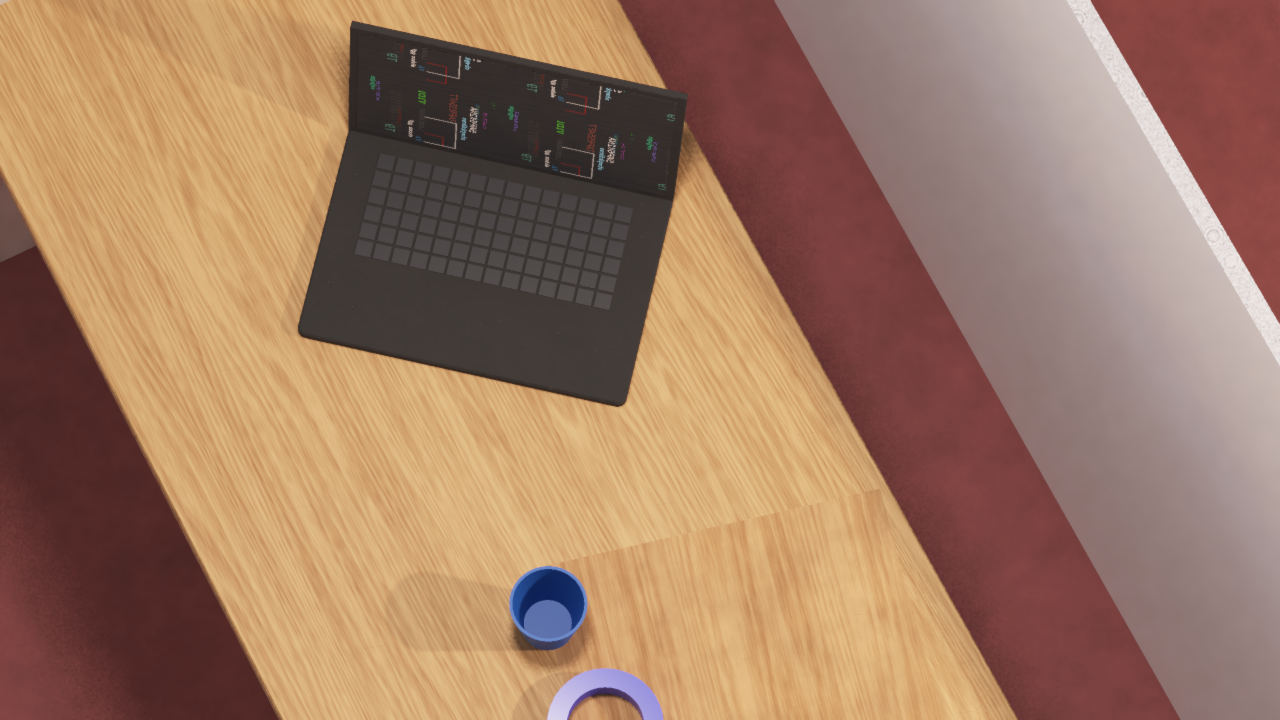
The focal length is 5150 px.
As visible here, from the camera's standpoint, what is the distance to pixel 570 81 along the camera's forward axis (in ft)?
16.56

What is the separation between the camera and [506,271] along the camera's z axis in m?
5.19

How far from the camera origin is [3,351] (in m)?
5.91

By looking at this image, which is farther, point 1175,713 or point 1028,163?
point 1175,713

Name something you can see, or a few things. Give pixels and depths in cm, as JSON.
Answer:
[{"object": "cup", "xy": [548, 606], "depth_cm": 508.9}]

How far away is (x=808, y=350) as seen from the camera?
5182mm

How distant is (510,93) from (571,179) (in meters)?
0.16

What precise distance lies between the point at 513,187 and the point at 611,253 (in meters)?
0.12

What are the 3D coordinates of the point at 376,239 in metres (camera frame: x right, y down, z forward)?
(-0.266, -0.122, 5.195)

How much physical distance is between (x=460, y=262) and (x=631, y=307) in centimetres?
17.8

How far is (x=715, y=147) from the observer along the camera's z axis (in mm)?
6003

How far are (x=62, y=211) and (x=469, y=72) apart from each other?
0.46 meters

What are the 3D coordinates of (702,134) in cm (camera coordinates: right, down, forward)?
(7.3, -26.3, 600.8)

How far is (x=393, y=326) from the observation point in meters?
5.17

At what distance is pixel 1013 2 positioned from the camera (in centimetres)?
509.8

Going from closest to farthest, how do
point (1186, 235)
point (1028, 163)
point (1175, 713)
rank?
1. point (1186, 235)
2. point (1028, 163)
3. point (1175, 713)

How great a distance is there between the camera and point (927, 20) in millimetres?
5442

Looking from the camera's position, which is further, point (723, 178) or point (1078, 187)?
point (723, 178)
